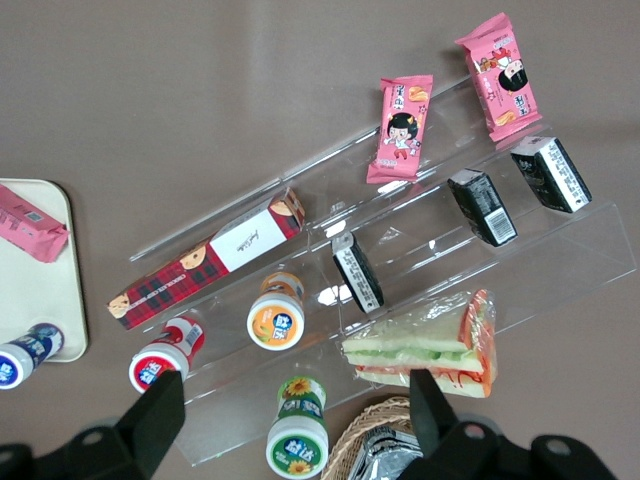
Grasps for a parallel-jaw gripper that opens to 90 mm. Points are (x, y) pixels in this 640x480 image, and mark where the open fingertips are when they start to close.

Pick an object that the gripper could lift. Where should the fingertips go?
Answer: [[456, 219], [501, 193]]

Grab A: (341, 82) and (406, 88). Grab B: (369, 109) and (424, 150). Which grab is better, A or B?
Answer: B

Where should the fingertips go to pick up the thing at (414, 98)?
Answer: [[368, 129], [426, 135]]

